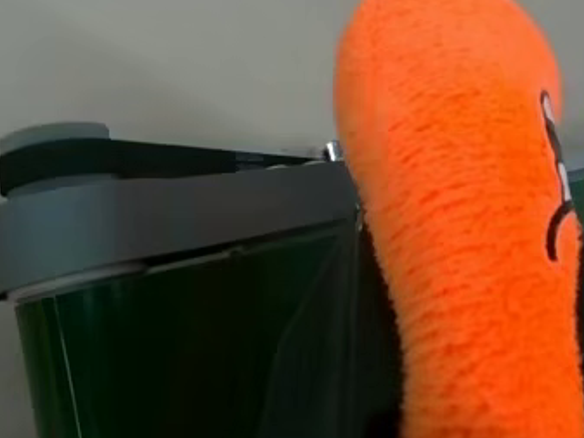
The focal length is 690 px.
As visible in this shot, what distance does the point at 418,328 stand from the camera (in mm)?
64

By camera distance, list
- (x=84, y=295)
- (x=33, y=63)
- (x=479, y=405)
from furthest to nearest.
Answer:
1. (x=33, y=63)
2. (x=84, y=295)
3. (x=479, y=405)

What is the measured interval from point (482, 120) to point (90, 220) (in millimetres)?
66

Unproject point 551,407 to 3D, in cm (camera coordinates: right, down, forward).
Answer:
(2.3, 1.7, 5.9)

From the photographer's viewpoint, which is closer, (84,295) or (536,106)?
(536,106)

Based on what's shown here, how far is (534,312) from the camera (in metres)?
0.06

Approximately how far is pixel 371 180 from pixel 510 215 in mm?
15

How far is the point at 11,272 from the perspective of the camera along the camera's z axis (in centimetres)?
11.2

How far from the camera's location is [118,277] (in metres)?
0.11

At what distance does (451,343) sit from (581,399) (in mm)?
13

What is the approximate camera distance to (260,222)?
12.7cm

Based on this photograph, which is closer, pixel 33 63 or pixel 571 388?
pixel 571 388

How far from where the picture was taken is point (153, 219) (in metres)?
0.12

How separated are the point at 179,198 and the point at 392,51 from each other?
0.06 meters

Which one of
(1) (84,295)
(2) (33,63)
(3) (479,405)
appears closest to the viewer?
(3) (479,405)

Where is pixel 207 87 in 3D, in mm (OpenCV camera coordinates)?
(-26, -41, 217)

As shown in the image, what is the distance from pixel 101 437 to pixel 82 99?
0.11m

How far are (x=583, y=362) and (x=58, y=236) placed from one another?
8.0 centimetres

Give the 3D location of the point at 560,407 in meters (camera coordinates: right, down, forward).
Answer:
(0.024, 0.017, 0.060)

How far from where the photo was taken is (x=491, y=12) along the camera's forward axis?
0.246 ft

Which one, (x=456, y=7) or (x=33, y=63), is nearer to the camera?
(x=456, y=7)

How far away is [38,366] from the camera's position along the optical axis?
114 mm

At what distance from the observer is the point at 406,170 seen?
0.214ft
